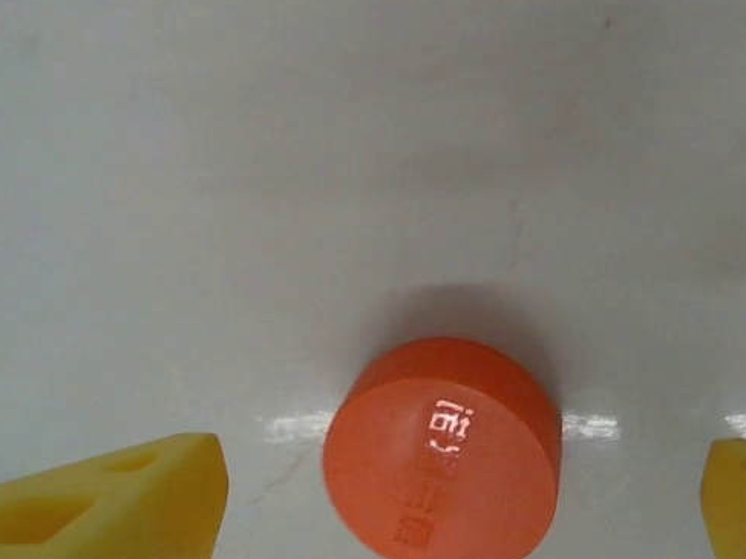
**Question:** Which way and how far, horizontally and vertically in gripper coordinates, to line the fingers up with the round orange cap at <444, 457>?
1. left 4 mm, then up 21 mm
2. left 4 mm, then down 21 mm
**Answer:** 2

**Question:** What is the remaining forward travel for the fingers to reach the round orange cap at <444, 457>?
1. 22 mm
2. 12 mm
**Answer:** 1

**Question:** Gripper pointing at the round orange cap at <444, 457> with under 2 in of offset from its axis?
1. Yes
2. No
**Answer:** 1

